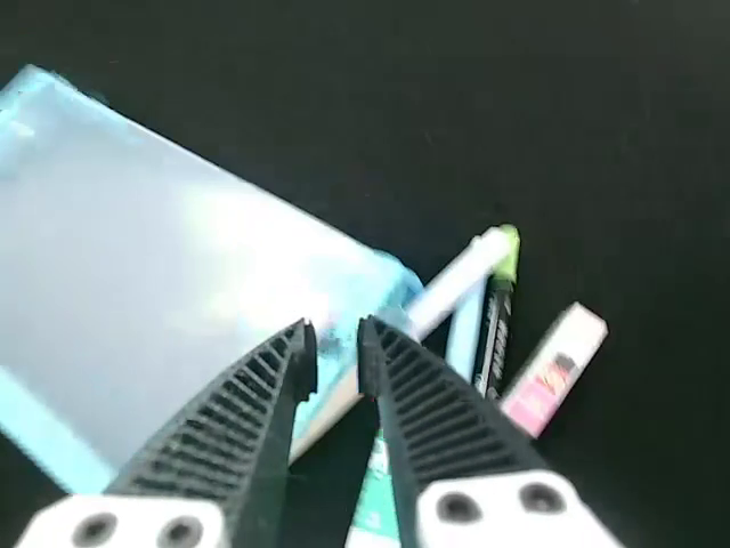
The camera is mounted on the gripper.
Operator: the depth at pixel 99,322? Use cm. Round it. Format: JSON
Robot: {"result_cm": 24}
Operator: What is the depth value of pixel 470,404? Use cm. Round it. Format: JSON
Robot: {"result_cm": 10}
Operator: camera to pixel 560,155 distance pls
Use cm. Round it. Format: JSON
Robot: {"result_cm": 28}
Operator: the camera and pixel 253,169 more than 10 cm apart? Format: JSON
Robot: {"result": true}
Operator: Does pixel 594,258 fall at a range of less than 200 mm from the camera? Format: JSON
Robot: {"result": false}
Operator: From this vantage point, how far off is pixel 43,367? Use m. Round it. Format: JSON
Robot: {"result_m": 0.23}
